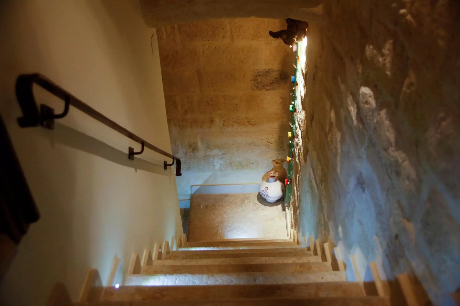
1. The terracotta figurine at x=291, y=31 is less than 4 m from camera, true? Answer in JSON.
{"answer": true}
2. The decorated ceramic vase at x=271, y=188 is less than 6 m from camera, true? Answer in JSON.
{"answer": true}
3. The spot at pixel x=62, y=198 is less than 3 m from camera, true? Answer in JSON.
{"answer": true}
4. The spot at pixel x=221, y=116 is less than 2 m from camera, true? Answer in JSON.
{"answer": false}
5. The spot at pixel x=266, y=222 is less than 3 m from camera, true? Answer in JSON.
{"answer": false}
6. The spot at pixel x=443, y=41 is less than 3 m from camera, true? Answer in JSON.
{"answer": true}
